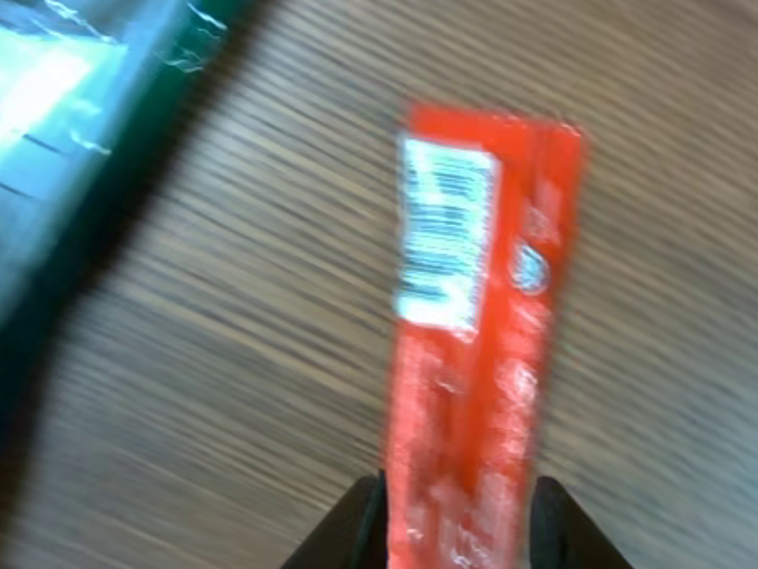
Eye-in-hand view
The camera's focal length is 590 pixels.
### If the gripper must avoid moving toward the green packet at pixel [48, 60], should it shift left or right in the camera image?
Right.

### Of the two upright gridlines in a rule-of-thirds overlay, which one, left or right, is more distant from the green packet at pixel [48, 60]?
Right.

